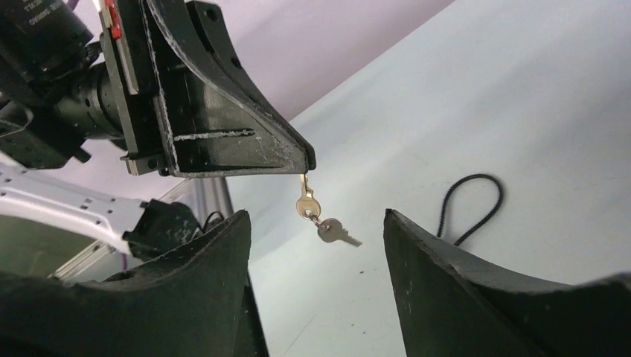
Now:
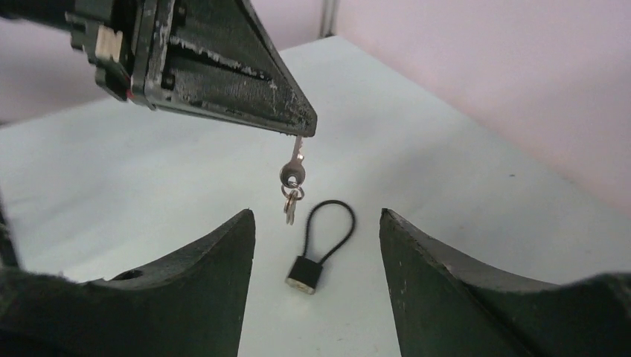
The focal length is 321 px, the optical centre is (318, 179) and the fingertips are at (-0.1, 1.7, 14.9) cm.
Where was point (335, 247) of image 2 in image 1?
[478, 224]
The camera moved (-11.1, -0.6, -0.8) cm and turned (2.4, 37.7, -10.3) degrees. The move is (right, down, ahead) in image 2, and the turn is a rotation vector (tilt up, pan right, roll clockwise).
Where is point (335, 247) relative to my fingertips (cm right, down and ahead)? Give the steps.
Match in image 1: (478, 224)
Lens distortion: small
Corrected for the turn = (478, 224) rotated by (-2.4, -37.7, 10.3) degrees = (245, 241)
Disparity in x = 245 - 335 = -90 px
Pixels from centre = 245 - 318 = -73 px
Depth = (focal length · move right - pixels from centre · move ahead) / disparity = (321 · (-11.1) - (-73) · (-0.8)) / (-90) = (-3563.1 - 58.4) / (-90) = -3621.5 / (-90) = 40.2 cm
Right of the camera = (x - centre x) · depth / focal length = (335 - 318) · 40.2 / 321 = 2.1 cm
Down from the camera = (y - centre y) · depth / focal length = (247 - 179) · 40.2 / 321 = 8.5 cm
Offset = (right, down, depth) - fingertips = (2.1, 8.5, 40.2) - (-0.1, 1.7, 14.9) = (2.2, 6.8, 25.3) cm
Between the fingers? no
